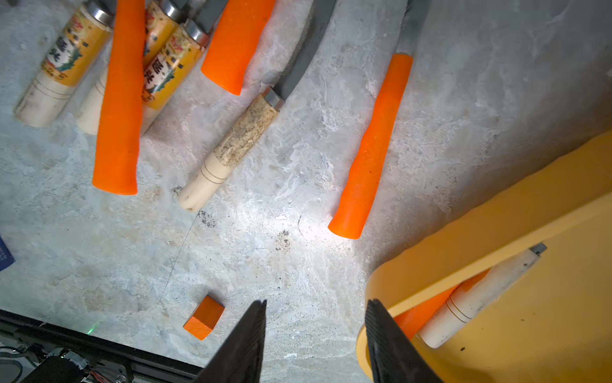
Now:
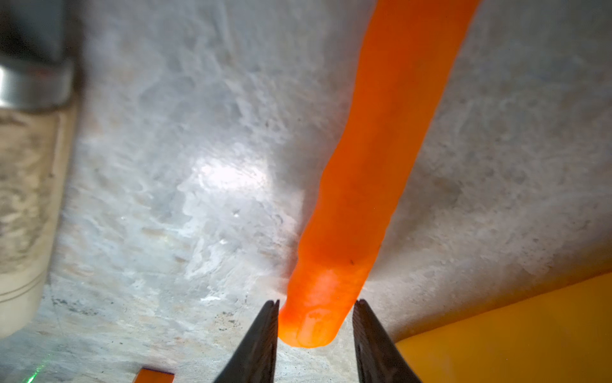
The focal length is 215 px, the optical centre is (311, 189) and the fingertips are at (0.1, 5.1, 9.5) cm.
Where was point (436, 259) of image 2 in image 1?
[395, 196]
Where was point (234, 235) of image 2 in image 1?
[306, 172]
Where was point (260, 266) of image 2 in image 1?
[313, 193]
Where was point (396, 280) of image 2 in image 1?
[377, 210]
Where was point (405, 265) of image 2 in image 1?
[380, 199]
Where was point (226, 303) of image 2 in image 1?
[288, 222]
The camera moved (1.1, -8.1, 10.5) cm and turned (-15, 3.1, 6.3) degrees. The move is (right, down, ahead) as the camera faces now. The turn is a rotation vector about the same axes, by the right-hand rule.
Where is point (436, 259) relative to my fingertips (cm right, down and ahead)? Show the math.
Match in image 1: (395, 196)
Lens distortion: small
Corrected for the turn = (395, 196) rotated by (15, -3.1, -6.3) degrees = (381, 130)
Parallax in y = 130 − 259 = -129 px
Pixels from centre = 130 − 189 = -59 px
Depth = (focal length × move down − pixels from centre × move ahead) ÷ parallax = (215 × (-8.1) − (-59) × 10.5) ÷ (-129) = (-1741.5 − (-619.5)) ÷ (-129) = -1122 ÷ (-129) = 8.7 cm
Right of the camera = (x − centre x) × depth ÷ focal length = (436 − 311) × 8.7 ÷ 215 = 5.1 cm
Down from the camera = (y − centre y) × depth ÷ focal length = (259 − 189) × 8.7 ÷ 215 = 2.8 cm
From the fingertips = (right, down, depth) − fingertips = (5.1, 2.8, 8.7) − (0.1, 5.1, 9.5) = (5.0, -2.3, -0.8) cm
Is that point where the fingertips would close? no
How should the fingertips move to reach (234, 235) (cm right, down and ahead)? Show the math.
Match in image 1: (306, 172)
Lens distortion: small
Corrected for the turn = (306, 172) rotated by (15, -3.1, -6.3) degrees = (288, 114)
Parallax in y = 114 − 235 = -121 px
Pixels from centre = 114 − 189 = -75 px
Depth = (focal length × move down − pixels from centre × move ahead) ÷ parallax = (215 × (-8.1) − (-75) × 10.5) ÷ (-121) = (-1741.5 − (-787.5)) ÷ (-121) = -954 ÷ (-121) = 7.9 cm
Right of the camera = (x − centre x) × depth ÷ focal length = (234 − 311) × 7.9 ÷ 215 = -2.8 cm
Down from the camera = (y − centre y) × depth ÷ focal length = (235 − 189) × 7.9 ÷ 215 = 1.7 cm
From the fingertips = (right, down, depth) − fingertips = (-2.8, 1.7, 7.9) − (0.1, 5.1, 9.5) = (-2.9, -3.4, -1.6) cm
Is that point where the fingertips would close? no
